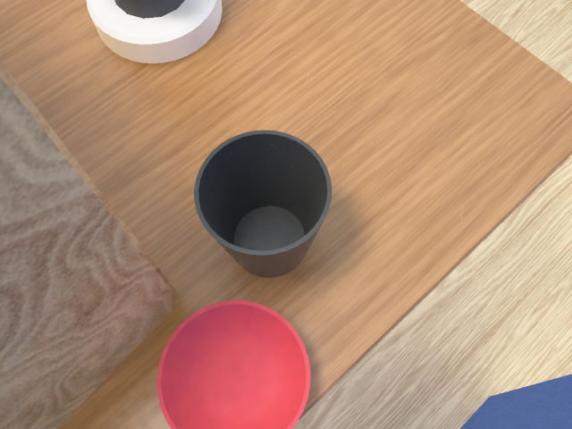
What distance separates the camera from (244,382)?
16.30 inches

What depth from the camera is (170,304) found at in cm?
42.8

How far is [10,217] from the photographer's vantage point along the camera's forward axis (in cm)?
22.0

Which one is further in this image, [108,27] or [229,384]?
[108,27]

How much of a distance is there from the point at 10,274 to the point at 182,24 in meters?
0.33

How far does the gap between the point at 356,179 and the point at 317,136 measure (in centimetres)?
5.3

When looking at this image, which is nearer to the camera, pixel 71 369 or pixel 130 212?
pixel 71 369

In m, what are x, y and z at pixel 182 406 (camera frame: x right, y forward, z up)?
(-0.073, 0.400, -0.136)

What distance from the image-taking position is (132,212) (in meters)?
0.47

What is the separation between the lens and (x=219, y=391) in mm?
412

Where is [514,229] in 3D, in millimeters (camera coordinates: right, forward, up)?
(596, 1468, -38)

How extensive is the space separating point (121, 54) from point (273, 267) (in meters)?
0.27

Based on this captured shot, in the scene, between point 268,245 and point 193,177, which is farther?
point 193,177

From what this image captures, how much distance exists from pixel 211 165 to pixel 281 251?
0.264 feet

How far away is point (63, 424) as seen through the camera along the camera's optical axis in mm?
409

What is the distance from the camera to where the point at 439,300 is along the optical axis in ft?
4.59

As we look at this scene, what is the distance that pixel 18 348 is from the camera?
290 mm
